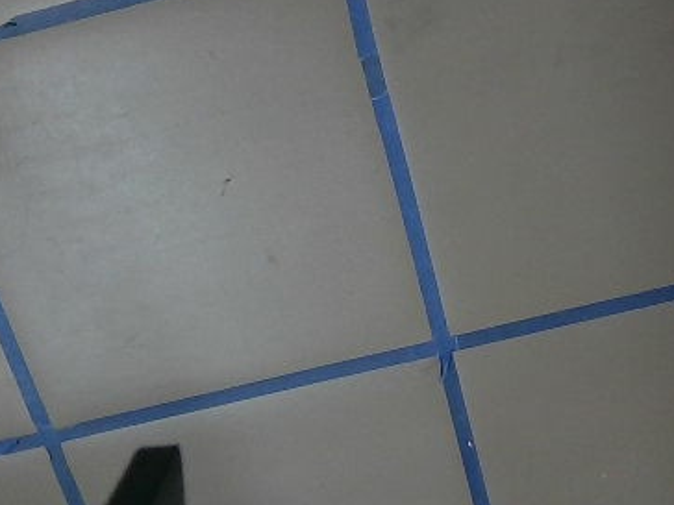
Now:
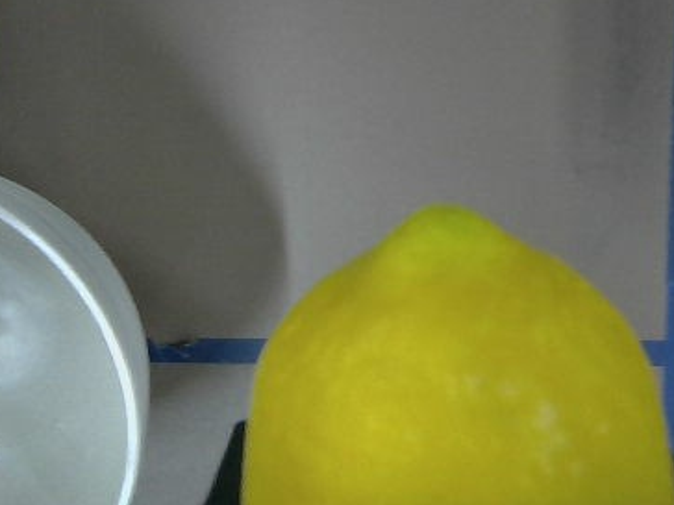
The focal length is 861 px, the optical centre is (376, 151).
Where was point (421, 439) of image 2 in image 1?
moved
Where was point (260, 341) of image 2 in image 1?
[58, 5]
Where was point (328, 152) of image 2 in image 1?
out of view
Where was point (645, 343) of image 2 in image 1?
out of view
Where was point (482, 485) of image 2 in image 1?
moved
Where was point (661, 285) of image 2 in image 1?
out of view
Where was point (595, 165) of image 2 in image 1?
out of view
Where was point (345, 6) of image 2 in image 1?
out of view
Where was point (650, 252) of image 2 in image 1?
out of view
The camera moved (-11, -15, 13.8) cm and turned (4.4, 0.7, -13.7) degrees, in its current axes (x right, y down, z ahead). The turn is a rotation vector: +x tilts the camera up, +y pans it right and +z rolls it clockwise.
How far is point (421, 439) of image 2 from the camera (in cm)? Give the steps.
Same point in image 1: it moved, so can't triangulate
Depth ≈ 10.3 cm
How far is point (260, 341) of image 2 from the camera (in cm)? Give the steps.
Same point in image 1: (58, 5)
Lens distortion: small
Without the rotation = (58, 5) rotated by (-4.4, -0.7, 13.7) degrees = (86, 0)
Parallax in y = 0 - 341 = -341 px
Pixels from centre = 0 - 151 = -151 px
Depth = (focal length · move down - pixels from centre · move ahead) / parallax = (861 · (-15) - (-151) · 13.8) / (-341) = (-12915 - (-2083.8)) / (-341) = -10831.2 / (-341) = 31.8 cm
